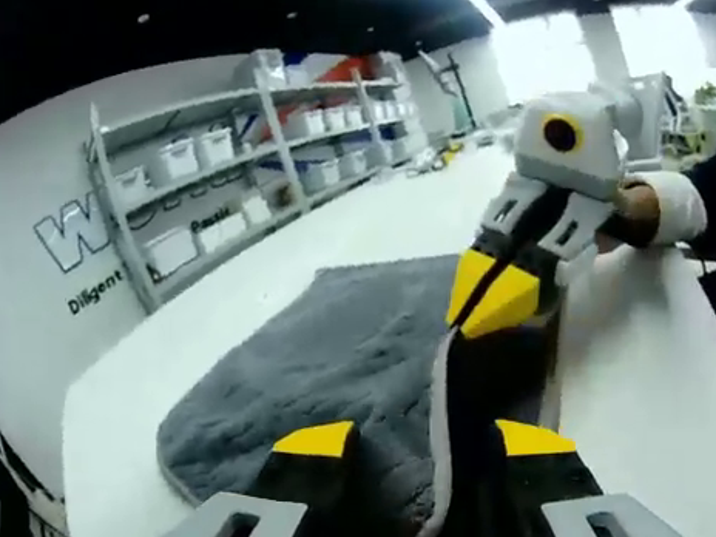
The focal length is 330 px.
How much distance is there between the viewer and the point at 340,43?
3960 millimetres

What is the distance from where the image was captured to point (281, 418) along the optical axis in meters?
0.22

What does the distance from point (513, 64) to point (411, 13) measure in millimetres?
2257

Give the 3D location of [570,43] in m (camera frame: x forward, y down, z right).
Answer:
(3.718, -3.957, 3.364)

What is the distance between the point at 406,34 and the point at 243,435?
227.38 inches

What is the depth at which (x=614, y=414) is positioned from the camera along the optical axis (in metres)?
0.12

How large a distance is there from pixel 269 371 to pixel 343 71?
5.13 metres

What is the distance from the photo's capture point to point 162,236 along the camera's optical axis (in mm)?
2061

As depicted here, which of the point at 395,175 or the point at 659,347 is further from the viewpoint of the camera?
the point at 395,175

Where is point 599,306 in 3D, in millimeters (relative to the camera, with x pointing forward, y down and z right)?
(206, 29, 189)

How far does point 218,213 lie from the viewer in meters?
2.84

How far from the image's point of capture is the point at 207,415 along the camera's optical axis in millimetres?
256

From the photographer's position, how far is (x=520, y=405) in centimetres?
16.1

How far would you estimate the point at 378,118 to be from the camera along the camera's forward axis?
158.33 inches

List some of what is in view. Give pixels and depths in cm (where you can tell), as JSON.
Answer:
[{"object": "grey towel", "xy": [335, 374], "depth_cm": 24.9}, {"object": "white table", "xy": [227, 289]}]

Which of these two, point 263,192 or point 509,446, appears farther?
point 263,192

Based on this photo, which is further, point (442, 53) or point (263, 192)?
point (442, 53)

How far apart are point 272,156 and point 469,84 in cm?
424.0
